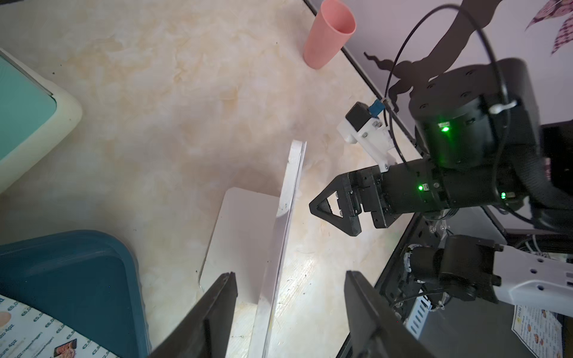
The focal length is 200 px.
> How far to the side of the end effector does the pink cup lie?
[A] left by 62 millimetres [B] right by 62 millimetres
[B] right by 62 millimetres
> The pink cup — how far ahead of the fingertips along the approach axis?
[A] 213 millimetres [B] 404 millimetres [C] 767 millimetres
[B] 404 millimetres
